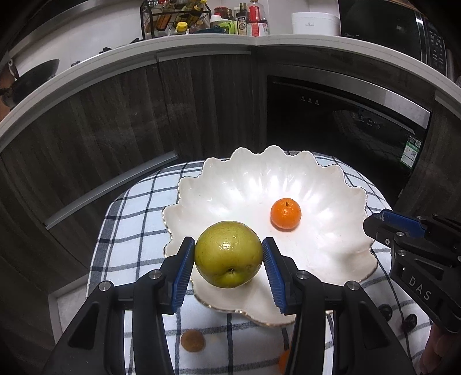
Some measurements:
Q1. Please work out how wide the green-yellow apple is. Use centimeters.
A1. 4.5

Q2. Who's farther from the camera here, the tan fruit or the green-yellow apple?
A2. tan fruit

